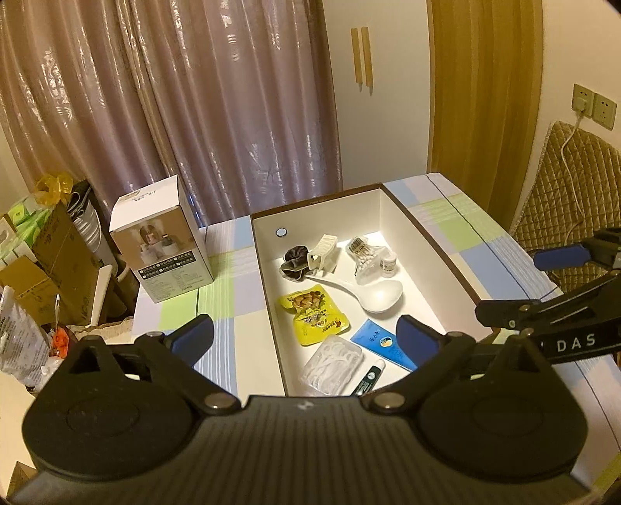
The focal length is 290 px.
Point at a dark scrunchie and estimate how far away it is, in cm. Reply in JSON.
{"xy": [294, 261], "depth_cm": 49.4}
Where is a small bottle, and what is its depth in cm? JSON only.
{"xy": [388, 265], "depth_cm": 46.8}
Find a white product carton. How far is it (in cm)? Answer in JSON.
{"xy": [161, 241], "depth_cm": 43.6}
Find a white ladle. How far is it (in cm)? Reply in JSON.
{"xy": [378, 293], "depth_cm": 44.5}
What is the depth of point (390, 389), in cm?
6.3
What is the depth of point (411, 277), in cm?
47.5
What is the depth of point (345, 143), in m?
1.362
